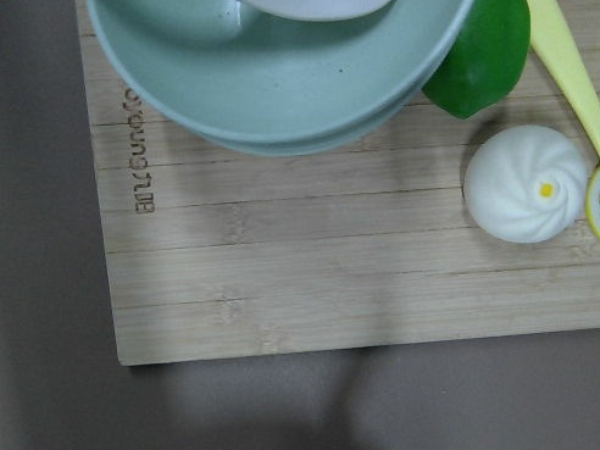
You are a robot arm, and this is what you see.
Prompt: Find the distance between the board @ (270, 267) and the camera.
1. 18.3 inches
2. 8.1 inches
3. 12.2 inches
Response: 3.

Prompt: What is the distance between the camera and the surface at (231, 385)?
1. 13.0 inches
2. 8.2 inches
Response: 1.

Prompt: what depth is the surface at (179, 201) at
1. 38.2 inches
2. 11.8 inches
3. 6.6 inches
4. 21.3 inches
Response: 2.

